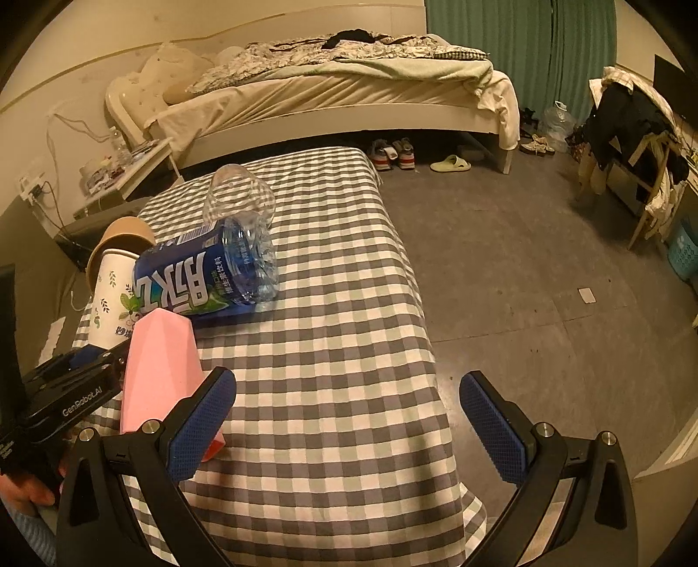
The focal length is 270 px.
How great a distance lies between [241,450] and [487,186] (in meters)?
1.447

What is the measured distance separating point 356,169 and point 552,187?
156.3 centimetres

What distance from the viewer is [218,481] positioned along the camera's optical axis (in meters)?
0.124

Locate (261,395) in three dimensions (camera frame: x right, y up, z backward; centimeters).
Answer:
(-5.7, -6.7, -16.0)

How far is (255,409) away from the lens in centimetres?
15.5

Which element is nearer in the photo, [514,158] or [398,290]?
[398,290]

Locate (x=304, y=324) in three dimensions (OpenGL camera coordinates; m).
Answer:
(-0.032, -0.023, -0.191)

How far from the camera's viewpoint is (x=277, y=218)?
27.4 centimetres

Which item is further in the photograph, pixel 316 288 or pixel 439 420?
pixel 316 288

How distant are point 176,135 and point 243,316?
140.2 cm

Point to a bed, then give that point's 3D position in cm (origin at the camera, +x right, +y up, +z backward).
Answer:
[349,87], at (0.2, 90.7, -93.8)

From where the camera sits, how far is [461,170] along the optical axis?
126.7 cm

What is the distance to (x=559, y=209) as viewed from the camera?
3.459 ft

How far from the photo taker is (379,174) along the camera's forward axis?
127.9cm

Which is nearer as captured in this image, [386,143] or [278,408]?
[278,408]

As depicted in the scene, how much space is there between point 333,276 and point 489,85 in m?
1.358

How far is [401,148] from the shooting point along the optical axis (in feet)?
4.066

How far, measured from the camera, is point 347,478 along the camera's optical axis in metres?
0.126
